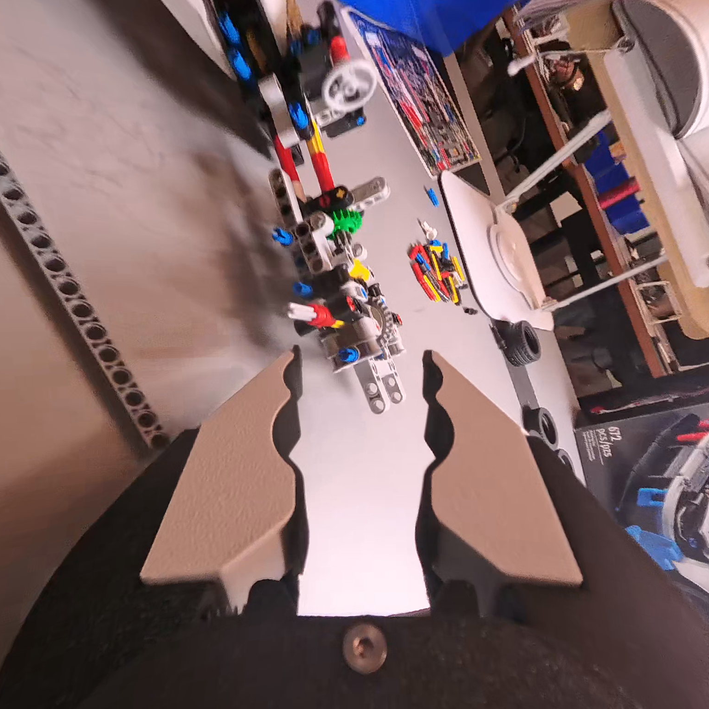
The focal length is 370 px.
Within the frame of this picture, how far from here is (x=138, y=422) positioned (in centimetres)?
12.3

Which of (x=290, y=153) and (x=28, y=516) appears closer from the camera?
(x=28, y=516)

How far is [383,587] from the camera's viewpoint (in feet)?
0.559

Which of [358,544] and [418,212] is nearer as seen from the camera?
[358,544]

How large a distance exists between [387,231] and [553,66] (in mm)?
2044

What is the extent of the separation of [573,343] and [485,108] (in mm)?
1264

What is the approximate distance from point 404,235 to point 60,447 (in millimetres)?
261

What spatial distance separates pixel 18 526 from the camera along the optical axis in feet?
0.327

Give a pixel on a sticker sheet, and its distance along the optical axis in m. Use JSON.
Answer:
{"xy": [417, 102], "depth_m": 0.426}

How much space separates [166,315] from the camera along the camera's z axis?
15.0 cm

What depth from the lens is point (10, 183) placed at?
4.97 inches

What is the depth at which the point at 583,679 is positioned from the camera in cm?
4.2

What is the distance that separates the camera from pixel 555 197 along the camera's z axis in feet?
5.943

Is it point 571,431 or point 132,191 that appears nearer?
point 132,191

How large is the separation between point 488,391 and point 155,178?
0.272 meters

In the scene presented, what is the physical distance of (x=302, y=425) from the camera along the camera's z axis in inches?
6.84

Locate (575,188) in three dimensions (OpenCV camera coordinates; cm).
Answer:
(99.2, -73.0, 170.1)

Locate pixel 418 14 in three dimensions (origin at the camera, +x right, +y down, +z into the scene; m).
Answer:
(0.071, -0.363, 0.436)
